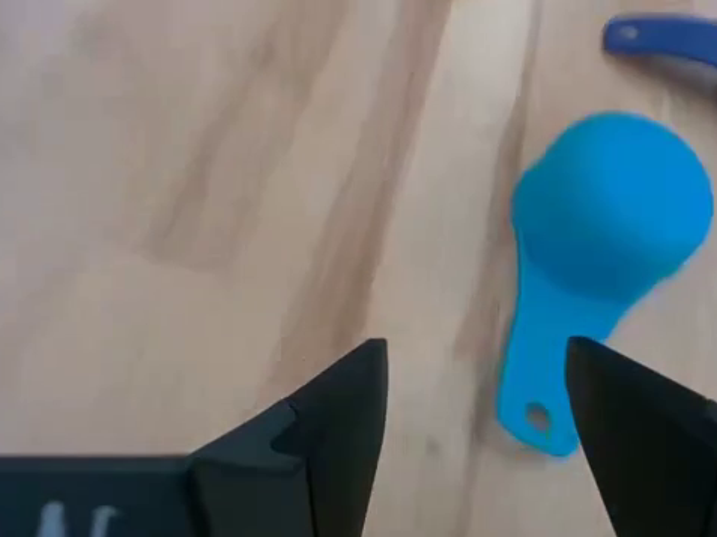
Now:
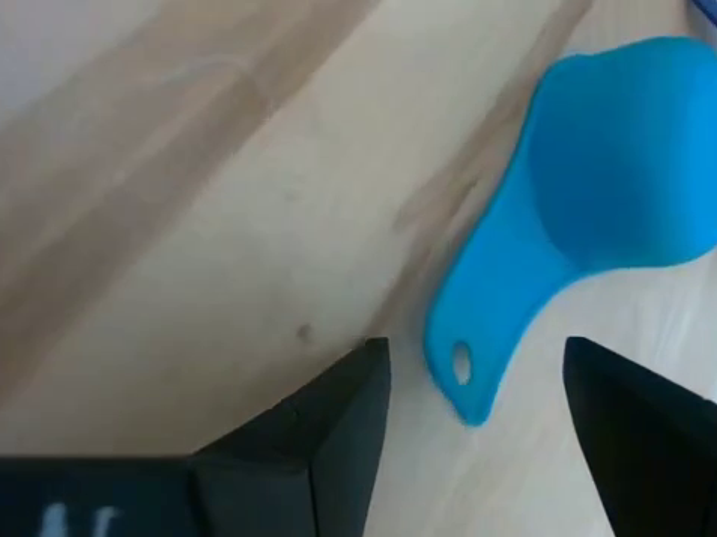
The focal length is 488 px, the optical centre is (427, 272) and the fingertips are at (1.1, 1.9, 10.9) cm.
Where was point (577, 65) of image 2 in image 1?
[528, 180]
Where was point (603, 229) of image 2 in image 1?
[607, 275]
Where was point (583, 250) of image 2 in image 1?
[610, 294]
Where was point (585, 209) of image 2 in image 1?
[585, 270]
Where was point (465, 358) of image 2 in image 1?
[540, 413]
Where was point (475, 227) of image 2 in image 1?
[515, 325]
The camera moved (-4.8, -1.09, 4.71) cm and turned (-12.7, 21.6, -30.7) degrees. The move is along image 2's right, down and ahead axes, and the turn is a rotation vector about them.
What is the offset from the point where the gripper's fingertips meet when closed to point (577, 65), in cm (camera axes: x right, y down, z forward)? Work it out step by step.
Match in image 1: (528, 180)
Lens distortion: small
Without the rotation = (528, 180) rotated by (12.7, -21.6, 30.7) degrees = (414, 88)
Shift in x = 414 − 577 = -163 px
Pixels from centre = 414 − 427 = -13 px
Depth = (focal length × move right − pixels from centre × move ahead) ÷ shift = (488 × (-4.8) − (-13) × 4.71) ÷ (-163) = (-2342.4 − (-61.23)) ÷ (-163) = -2281.17 ÷ (-163) = 14.0 cm
Right of the camera = (x − centre x) × depth ÷ focal length = (577 − 427) × 14.0 ÷ 488 = 4.3 cm
Down from the camera = (y − centre y) × depth ÷ focal length = (65 − 272) × 14.0 ÷ 488 = -5.9 cm
From the fingertips = (right, down, depth) − fingertips = (4.3, -5.9, 14.0) − (1.1, 1.9, 10.9) = (3.2, -7.8, 3.1) cm
Between the fingers? no
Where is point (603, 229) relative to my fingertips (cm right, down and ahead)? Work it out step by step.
Match in image 1: (607, 275)
Lens distortion: small
Without the rotation = (607, 275) rotated by (12.7, -21.6, 30.7) degrees = (427, 213)
Shift in x = 427 − 603 = -176 px
Pixels from centre = 427 − 427 = 0 px
Depth = (focal length × move right − pixels from centre × move ahead) ÷ shift = (488 × (-4.8) − 0 × 4.71) ÷ (-176) = (-2342.4 − 0) ÷ (-176) = -2342.4 ÷ (-176) = 13.3 cm
Right of the camera = (x − centre x) × depth ÷ focal length = (603 − 427) × 13.3 ÷ 488 = 4.8 cm
Down from the camera = (y − centre y) × depth ÷ focal length = (229 − 272) × 13.3 ÷ 488 = -1.2 cm
From the fingertips = (right, down, depth) − fingertips = (4.8, -1.2, 13.3) − (1.1, 1.9, 10.9) = (3.7, -3.1, 2.4) cm
Between the fingers? no
